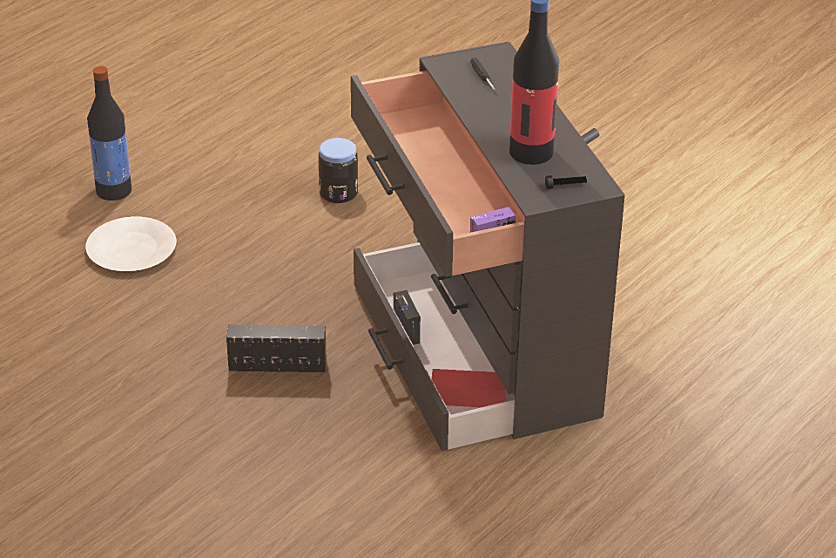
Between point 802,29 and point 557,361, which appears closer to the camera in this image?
point 557,361

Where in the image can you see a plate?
(131, 243)

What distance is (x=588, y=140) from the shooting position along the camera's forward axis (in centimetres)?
402.7

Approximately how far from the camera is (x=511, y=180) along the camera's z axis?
314.4 cm

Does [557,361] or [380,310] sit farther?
[380,310]

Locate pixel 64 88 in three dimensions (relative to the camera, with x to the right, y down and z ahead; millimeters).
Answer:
(-816, -439, 4285)

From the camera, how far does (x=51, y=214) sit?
390.5 centimetres

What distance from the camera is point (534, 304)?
3.19m

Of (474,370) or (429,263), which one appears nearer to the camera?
(474,370)

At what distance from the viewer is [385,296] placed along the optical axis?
354.3 cm

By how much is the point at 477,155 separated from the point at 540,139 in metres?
0.24

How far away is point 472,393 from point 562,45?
4.313 feet

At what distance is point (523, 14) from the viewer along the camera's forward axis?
4.57 m

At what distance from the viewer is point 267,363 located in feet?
11.50

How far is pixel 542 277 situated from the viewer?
10.373ft

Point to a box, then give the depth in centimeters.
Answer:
(407, 316), 353.0 centimeters

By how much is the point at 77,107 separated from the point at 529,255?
59.18 inches

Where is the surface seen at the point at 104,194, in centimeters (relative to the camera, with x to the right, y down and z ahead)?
(-66.5, -17.8, 393.8)

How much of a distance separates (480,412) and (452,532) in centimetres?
23.8
